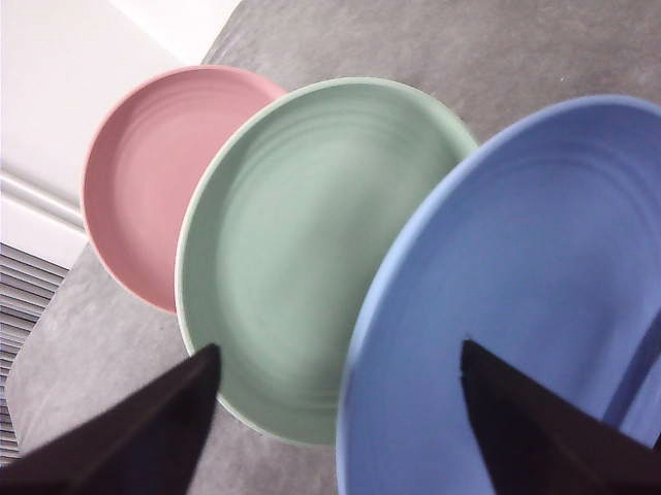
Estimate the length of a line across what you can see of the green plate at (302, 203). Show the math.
Real span ~ 17.6 cm
Edge pixels: (222, 403), (378, 79)
Apparent span = sqrt((378 - 222)**2 + (403 - 79)**2) = 360 px
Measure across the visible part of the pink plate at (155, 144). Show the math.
Real span ~ 16.9 cm
Edge pixels: (110, 271), (214, 66)
Apparent span = sqrt((214 - 110)**2 + (271 - 66)**2) = 230 px
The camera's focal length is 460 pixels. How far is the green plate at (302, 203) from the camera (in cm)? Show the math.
Distance from the camera = focal length * real span / apparent span = 460 * 17.6 / 360 = 22.5 cm
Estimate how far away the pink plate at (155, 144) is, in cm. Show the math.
Distance from the camera = focal length * real span / apparent span = 460 * 16.9 / 230 = 33.8 cm
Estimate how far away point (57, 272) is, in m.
1.400
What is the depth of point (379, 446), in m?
0.137
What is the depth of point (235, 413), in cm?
23.1
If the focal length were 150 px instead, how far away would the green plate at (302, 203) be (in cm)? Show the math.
Distance from the camera = focal length * real span / apparent span = 150 * 17.6 / 360 = 7.3 cm
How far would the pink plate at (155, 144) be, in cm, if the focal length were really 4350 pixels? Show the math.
Distance from the camera = focal length * real span / apparent span = 4350 * 16.9 / 230 = 319.6 cm
